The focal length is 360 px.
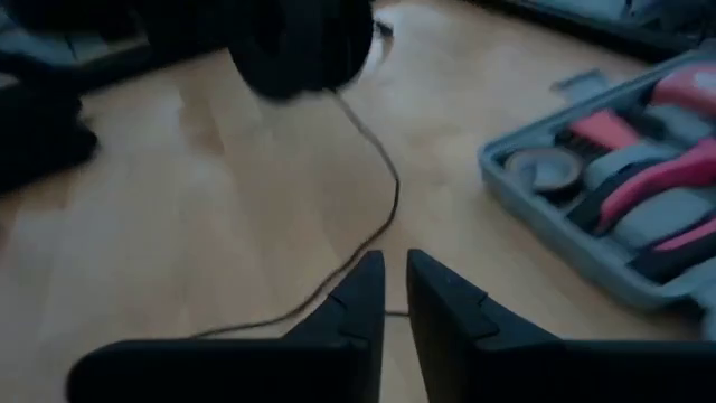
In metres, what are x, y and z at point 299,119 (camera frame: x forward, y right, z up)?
(0.329, -0.056, 0.076)

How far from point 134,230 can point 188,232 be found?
0.147ft

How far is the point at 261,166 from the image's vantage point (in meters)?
0.29

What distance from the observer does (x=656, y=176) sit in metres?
0.19

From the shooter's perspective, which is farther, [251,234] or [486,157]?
[251,234]

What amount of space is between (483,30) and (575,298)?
0.33m

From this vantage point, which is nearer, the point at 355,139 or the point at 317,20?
the point at 317,20

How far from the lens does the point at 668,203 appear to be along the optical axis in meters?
0.18

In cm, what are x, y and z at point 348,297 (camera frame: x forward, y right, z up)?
(7.4, -0.3, -1.9)

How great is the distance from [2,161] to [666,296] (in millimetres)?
474

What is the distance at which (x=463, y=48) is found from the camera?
0.38 m

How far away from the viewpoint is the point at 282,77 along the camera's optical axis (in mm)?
195

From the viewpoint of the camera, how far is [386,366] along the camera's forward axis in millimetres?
165

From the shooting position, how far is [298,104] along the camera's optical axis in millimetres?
347

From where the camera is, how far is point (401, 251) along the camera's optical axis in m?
0.21

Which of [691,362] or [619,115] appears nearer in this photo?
[691,362]

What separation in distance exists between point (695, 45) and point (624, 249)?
0.722 ft

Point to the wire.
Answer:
(396,197)
